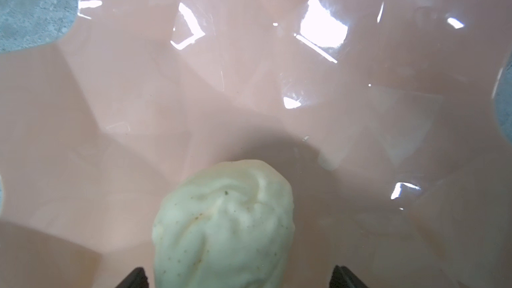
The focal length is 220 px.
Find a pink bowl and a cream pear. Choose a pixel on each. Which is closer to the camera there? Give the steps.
Pink bowl: at (152, 75), depth ≈ 14.3 cm
Cream pear: at (221, 231), depth ≈ 7.9 cm
Comparison: 7.9 < 14.3
Closer to the camera: cream pear
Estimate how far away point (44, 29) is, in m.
0.19
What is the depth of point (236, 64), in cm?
14.7
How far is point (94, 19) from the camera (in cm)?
12.5
